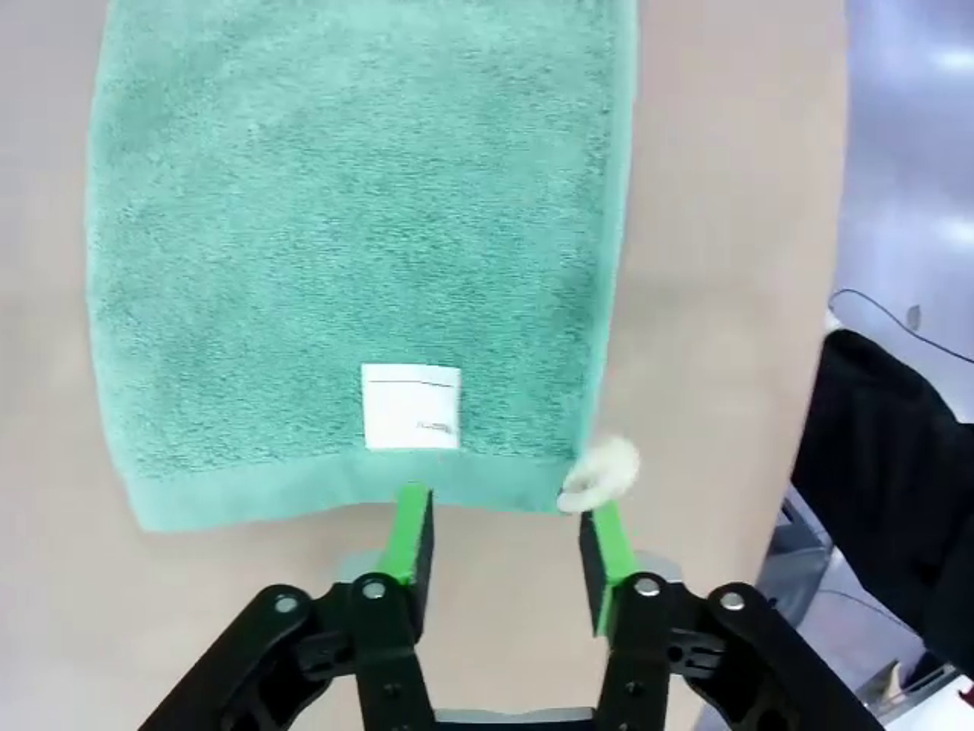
> What does the small white tag @ (411, 402) measure across (inches)?
1.3
